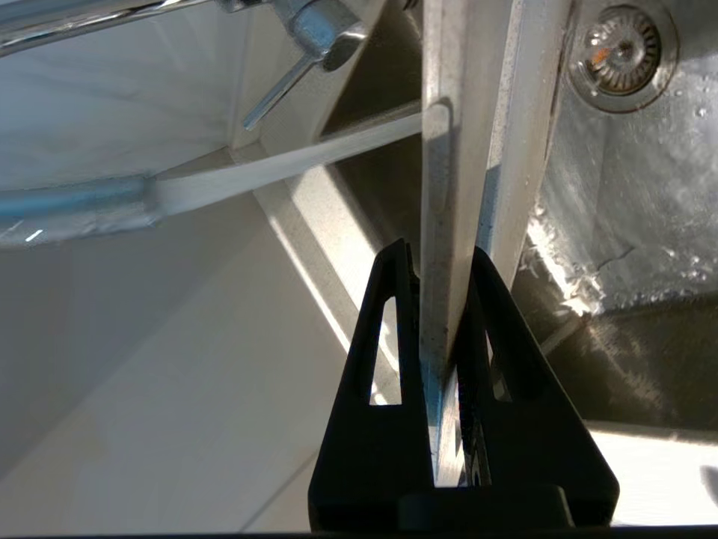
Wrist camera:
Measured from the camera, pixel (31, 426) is 572 mm away.
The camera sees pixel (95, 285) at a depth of 644 mm.
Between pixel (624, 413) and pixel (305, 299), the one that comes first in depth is pixel (624, 413).
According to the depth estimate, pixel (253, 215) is 740 mm from the camera.
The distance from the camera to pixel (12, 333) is 584 mm.
